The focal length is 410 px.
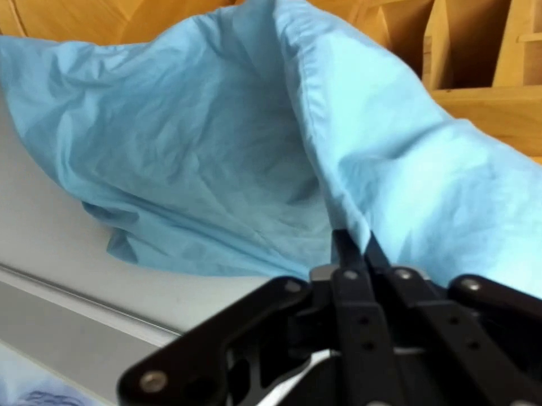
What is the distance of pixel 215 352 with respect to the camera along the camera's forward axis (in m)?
0.093

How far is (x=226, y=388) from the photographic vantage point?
3.38 inches

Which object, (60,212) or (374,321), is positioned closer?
(374,321)

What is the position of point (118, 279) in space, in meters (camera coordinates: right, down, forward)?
(-0.255, 0.130, 0.702)

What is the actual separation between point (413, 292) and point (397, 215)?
4.9cm

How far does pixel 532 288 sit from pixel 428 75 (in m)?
0.314

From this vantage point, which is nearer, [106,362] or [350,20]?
[350,20]

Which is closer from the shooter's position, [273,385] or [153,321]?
[273,385]

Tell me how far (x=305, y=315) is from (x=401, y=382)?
45 millimetres

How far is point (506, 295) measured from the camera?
0.370ft

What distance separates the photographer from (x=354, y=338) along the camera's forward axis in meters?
0.091

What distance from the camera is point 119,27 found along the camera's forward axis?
0.570 metres

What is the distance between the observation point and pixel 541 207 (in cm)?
15.7

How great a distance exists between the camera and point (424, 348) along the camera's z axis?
0.096 meters

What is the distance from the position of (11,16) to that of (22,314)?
547mm

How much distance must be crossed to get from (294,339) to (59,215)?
864 mm

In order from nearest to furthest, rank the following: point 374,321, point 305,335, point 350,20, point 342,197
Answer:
point 374,321 → point 305,335 → point 342,197 → point 350,20

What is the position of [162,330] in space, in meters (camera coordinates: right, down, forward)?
(-0.156, 0.185, 0.600)

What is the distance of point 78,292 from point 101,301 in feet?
0.204

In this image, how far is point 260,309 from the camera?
0.109m

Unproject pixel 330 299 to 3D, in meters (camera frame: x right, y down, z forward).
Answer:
(0.018, 0.028, 0.121)

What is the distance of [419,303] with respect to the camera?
105 millimetres

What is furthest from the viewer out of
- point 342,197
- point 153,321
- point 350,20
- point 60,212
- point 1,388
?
point 60,212
